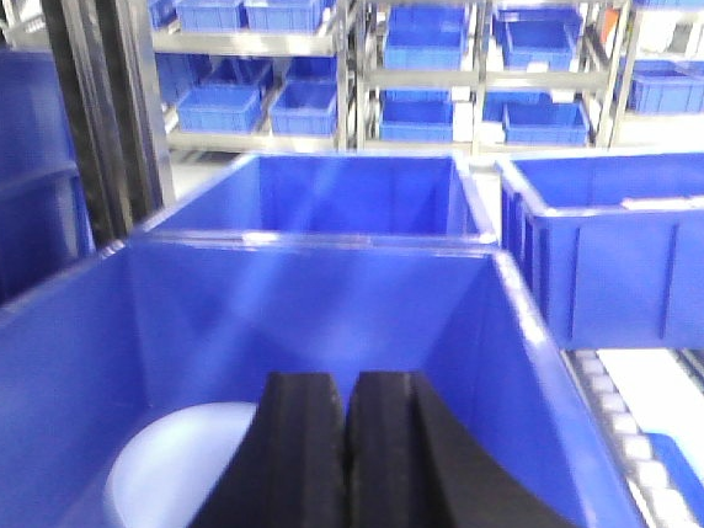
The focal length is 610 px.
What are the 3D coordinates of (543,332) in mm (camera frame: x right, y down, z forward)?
(117, 42, 379)

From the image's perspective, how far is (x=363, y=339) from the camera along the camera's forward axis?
1.822ft

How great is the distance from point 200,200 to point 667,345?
1.927 feet

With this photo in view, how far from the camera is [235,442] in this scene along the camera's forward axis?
1.442 feet

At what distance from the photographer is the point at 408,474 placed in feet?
0.29

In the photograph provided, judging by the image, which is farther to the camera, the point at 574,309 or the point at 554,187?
the point at 554,187

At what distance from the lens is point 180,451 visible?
0.42 m

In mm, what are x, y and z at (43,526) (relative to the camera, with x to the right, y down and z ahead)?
(-212, 181, 421)

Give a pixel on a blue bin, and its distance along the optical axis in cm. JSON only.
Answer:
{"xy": [316, 307], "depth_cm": 54.9}

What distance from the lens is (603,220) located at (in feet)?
2.19

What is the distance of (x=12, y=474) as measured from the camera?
392 millimetres

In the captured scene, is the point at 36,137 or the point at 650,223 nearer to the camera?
the point at 650,223

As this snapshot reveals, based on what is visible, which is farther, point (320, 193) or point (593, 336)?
point (320, 193)

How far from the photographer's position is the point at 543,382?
1.051 feet

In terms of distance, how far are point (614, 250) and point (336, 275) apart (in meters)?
0.33

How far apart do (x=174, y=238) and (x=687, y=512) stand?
47.5 cm

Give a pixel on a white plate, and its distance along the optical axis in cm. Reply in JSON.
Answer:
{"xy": [174, 472], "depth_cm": 40.5}

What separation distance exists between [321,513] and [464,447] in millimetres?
25

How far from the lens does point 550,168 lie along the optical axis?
99.1 cm
